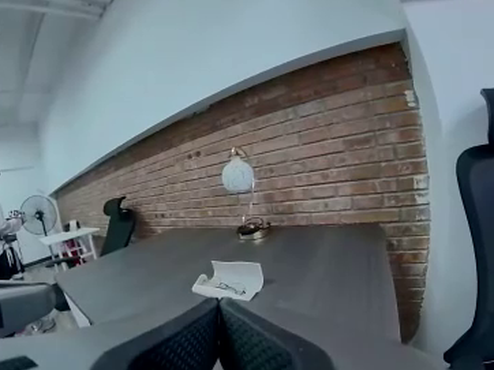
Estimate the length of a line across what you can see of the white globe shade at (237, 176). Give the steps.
Actual span ≈ 14.6 cm
Opposite edges: (237, 156), (237, 191)
Span in the image = 191 - 156 = 35 px
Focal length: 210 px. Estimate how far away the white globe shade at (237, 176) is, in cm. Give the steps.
Distance = focal length × actual span / span in the image = 210 × 14.6 / 35 = 87.6 cm
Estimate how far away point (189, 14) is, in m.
0.84
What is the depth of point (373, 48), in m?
0.57
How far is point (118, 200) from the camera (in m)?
1.59
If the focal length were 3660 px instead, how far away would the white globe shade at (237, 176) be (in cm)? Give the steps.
Distance = focal length × actual span / span in the image = 3660 × 14.6 / 35 = 1526.7 cm
